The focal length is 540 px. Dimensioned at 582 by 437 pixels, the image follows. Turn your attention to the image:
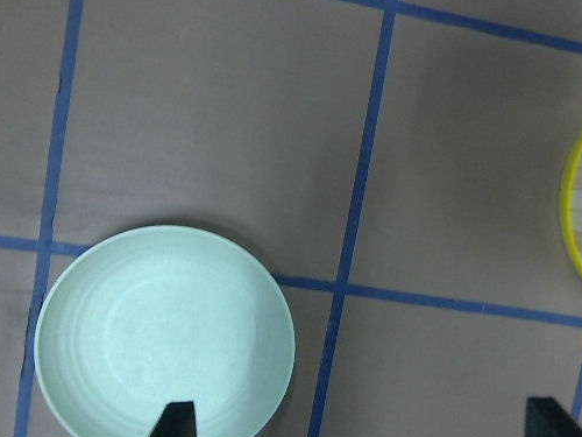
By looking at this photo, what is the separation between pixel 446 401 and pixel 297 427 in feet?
0.448

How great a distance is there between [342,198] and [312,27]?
5.61 inches

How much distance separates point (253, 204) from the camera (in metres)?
0.450

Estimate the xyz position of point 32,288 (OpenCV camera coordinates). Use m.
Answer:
(-0.209, 0.056, 0.445)

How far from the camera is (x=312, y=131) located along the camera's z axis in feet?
1.467

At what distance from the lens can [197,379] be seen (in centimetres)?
46.1

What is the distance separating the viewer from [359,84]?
1.461 ft

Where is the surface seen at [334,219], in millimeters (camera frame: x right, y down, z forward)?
(37, 1, 457)

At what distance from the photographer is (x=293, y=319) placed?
1.523ft

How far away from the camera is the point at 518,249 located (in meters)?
0.472

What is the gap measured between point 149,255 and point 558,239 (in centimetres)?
35.6

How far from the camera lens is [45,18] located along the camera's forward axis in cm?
42.3

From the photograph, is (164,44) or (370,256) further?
(370,256)

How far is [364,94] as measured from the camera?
0.447 metres

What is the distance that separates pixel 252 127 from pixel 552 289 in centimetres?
30.5

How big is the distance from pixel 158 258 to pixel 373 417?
235 mm

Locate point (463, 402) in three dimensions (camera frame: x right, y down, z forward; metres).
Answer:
(0.158, 0.168, 0.484)

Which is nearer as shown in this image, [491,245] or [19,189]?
[19,189]

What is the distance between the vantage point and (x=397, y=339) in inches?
18.63

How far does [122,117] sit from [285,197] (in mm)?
145
